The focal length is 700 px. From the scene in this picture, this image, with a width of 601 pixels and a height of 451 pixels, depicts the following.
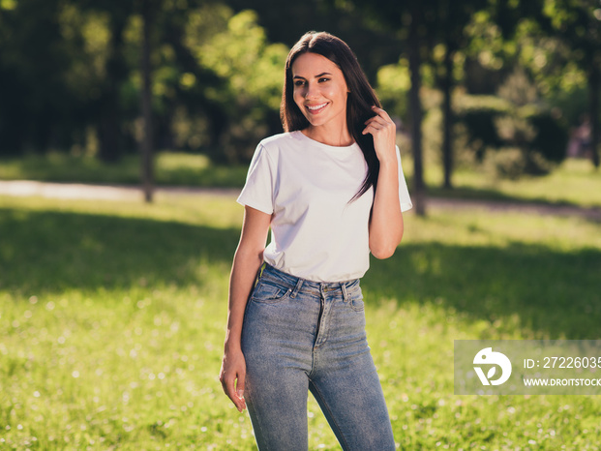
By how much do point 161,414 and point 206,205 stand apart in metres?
11.3

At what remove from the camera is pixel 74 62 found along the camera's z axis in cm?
3041

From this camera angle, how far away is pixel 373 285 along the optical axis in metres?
8.44

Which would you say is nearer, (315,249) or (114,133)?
(315,249)

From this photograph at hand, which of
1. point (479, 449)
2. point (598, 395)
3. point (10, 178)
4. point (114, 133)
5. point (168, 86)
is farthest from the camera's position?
point (168, 86)

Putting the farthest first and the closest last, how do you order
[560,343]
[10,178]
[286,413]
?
[10,178] → [560,343] → [286,413]

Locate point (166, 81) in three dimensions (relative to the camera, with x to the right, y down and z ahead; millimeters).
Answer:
(-6596, -7098, 34567)

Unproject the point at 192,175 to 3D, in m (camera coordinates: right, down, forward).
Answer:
(-3.70, -1.70, 23.91)

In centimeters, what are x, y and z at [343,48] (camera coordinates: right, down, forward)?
(16, -66, 261)

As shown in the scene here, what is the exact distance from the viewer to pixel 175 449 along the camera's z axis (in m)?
4.29

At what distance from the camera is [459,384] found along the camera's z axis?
5.40 m

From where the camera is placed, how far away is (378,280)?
28.6 ft

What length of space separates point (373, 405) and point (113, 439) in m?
2.44

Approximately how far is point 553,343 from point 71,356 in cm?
421

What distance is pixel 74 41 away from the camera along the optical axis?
93.5 ft

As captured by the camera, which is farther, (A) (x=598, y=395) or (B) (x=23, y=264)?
(B) (x=23, y=264)

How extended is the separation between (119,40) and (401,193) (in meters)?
28.4

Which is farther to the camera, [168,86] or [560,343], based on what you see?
[168,86]

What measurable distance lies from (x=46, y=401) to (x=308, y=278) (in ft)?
10.5

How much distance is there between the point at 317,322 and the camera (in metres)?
2.49

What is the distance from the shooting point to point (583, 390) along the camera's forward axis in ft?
17.3

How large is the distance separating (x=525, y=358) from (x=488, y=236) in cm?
624

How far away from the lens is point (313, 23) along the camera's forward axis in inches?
1451
